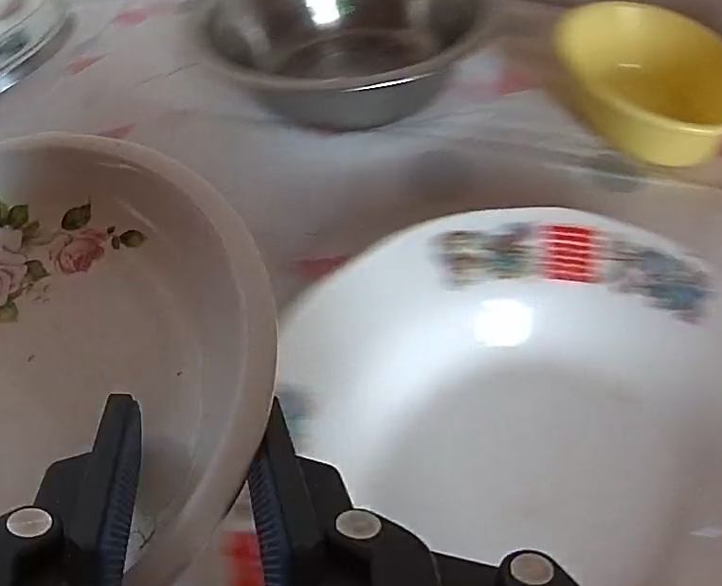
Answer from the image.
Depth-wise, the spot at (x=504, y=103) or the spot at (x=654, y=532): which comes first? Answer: The spot at (x=654, y=532).
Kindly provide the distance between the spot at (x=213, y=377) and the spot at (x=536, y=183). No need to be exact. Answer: Around 8 inches.
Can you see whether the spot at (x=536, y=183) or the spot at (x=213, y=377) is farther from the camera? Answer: The spot at (x=536, y=183).
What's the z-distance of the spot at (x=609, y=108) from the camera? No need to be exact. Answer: Around 10 inches.
